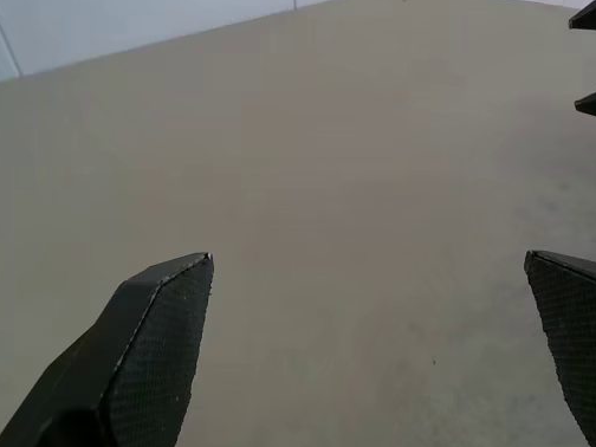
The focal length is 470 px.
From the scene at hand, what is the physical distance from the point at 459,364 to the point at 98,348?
16.5 cm

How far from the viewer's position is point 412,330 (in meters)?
0.209

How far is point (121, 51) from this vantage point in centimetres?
60.4

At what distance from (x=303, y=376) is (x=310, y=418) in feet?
0.063

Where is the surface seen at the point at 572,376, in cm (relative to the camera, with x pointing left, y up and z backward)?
(-5.0, -2.8, -8.2)

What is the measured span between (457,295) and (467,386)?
0.164 ft

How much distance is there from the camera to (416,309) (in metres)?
0.218

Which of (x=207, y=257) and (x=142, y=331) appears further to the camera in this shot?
(x=207, y=257)

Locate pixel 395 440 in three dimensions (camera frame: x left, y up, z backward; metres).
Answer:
(-0.036, -0.080, -0.169)

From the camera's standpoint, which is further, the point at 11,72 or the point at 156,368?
the point at 11,72

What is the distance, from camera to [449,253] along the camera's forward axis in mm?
246

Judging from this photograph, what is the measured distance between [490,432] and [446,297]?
0.068 m

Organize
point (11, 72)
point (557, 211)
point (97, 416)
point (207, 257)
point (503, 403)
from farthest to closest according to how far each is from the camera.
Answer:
point (11, 72) > point (557, 211) > point (503, 403) > point (207, 257) > point (97, 416)

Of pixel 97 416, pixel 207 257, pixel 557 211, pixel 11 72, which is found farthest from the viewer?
pixel 11 72

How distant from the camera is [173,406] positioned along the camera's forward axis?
0.078 m

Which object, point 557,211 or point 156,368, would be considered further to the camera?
point 557,211

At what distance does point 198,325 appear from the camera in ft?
0.312

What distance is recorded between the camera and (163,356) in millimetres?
75

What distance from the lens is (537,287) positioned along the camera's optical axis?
97mm

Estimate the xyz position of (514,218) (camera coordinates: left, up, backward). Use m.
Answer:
(-0.126, 0.003, -0.265)

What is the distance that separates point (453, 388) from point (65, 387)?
16.1cm

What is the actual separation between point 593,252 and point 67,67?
0.591 meters

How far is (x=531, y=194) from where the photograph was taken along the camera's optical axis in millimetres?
282
